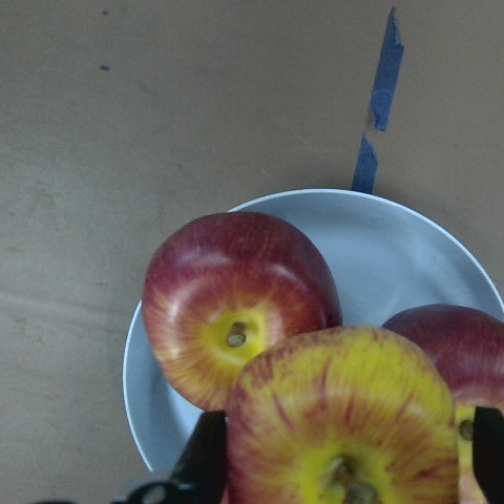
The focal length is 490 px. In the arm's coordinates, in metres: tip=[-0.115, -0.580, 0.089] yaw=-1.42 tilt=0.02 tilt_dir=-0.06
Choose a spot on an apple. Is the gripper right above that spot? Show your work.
Apple: pixel (341, 405)
Spot straight below the gripper: (347, 427)
Error right in the image ≈ -0.004 m
Error up in the image ≈ 0.024 m
Image right, in the arm's axes = (cos(yaw), sin(yaw)) = (cos(-1.42), sin(-1.42)) = (0.150, -0.989)
Image up, in the arm's axes = (-sin(yaw), cos(yaw)) = (0.989, 0.150)
Move = error right * image right + error up * image up = -0.004 * (0.150, -0.989) + 0.024 * (0.989, 0.150) = (0.023, 0.008) m
New position = tip + move = (-0.115, -0.580) + (0.023, 0.008) = (-0.092, -0.572) m
Distance to move = sqrt(0.023^2 + 0.008^2) = 0.024 m
Lined up (within 0.02 m)? 0.024 >= 0.02, so no
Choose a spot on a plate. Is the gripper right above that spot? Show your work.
Plate: pixel (394, 247)
Spot straight below the gripper: (347, 427)
Error right in the image ≈ 0.028 m
Error up in the image ≈ 0.052 m
Image right, in the arm's axes = (cos(yaw), sin(yaw)) = (cos(-1.42), sin(-1.42)) = (0.150, -0.989)
Image up, in the arm's axes = (-sin(yaw), cos(yaw)) = (0.989, 0.150)
Move = error right * image right + error up * image up = 0.028 * (0.150, -0.989) + 0.052 * (0.989, 0.150) = (0.056, -0.020) m
New position = tip + move = (-0.115, -0.580) + (0.056, -0.020) = (-0.059, -0.600) m
Distance to move = sqrt(0.056^2 + (-0.020)^2) = 0.059 m
Lined up (within 0.02 m)? 0.059 >= 0.02, so no
